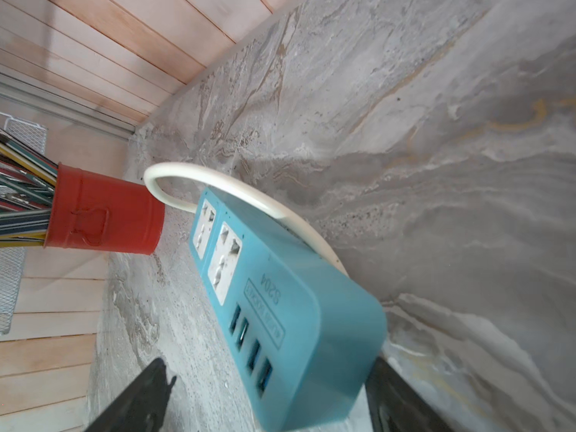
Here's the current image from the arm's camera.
The side offset from the fingertips to the red pencil cup at (106, 211) works out to 19 centimetres left.
The fingertips would draw level with the red pencil cup at (106, 211) after a forward move of 21 centimetres.
